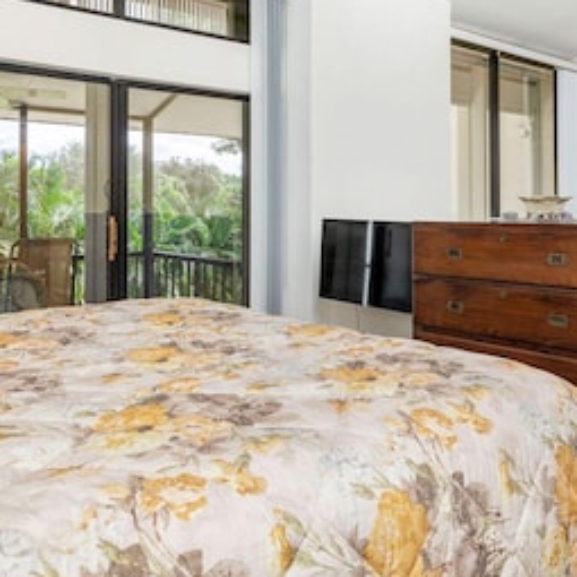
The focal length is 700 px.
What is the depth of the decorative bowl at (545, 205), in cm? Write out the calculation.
Edges: (520, 201), (570, 200)
True size ≈ 22.1 cm
Size in the image = √((570 − 520)² + (201 − 200)²) = 50 px
Distance from the camera = focal length × true size / size in the image = 700 × 22.1 / 50 = 309.4 cm
